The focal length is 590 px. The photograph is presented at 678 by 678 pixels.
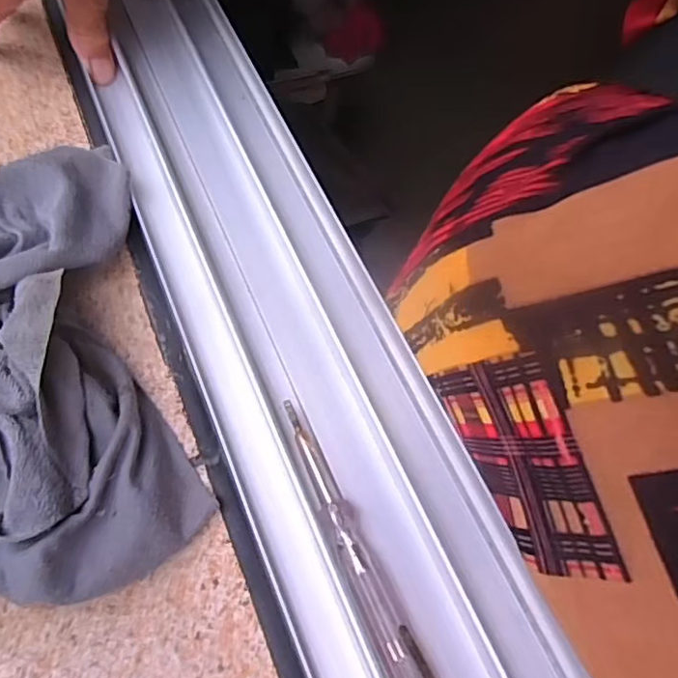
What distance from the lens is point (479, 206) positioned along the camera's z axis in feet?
0.63

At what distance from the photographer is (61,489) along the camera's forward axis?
0.703ft

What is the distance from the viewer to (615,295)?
0.16 metres

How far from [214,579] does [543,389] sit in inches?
5.76

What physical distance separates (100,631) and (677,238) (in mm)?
230

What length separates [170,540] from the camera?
0.745ft

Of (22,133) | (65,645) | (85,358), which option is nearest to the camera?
(65,645)

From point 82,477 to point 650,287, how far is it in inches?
8.03

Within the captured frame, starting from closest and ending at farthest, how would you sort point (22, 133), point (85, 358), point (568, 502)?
point (568, 502) < point (85, 358) < point (22, 133)

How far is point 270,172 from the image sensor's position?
31.0 centimetres

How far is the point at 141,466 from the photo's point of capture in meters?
0.23

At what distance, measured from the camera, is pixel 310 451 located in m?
0.23

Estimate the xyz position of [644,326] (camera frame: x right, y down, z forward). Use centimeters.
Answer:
(7.6, -0.3, 15.9)

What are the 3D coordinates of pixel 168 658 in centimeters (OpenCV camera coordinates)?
(-6.5, 12.0, 22.0)

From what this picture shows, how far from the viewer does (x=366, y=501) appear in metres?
0.24

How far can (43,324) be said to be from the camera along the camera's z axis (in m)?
0.22

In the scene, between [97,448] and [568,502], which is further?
[97,448]

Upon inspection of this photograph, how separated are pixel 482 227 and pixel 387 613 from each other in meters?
0.13

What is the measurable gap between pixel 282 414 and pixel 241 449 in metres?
0.03

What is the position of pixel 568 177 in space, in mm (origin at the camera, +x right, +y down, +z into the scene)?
(63, -45, 172)

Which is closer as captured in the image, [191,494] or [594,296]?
[594,296]

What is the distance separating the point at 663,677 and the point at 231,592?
14.3 centimetres
